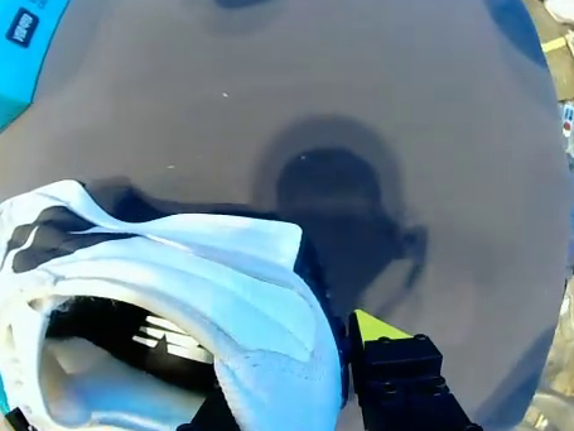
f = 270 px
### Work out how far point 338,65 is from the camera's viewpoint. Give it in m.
0.169 meters or so.

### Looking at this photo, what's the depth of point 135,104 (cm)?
Point 135,104 sits about 19.2 centimeters away.

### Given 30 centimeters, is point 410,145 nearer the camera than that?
yes

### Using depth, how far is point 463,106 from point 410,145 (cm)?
Around 5.9 centimeters, point to point.

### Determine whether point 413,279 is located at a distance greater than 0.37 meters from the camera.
no

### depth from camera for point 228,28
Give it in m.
Roughly 0.178 meters from the viewpoint.

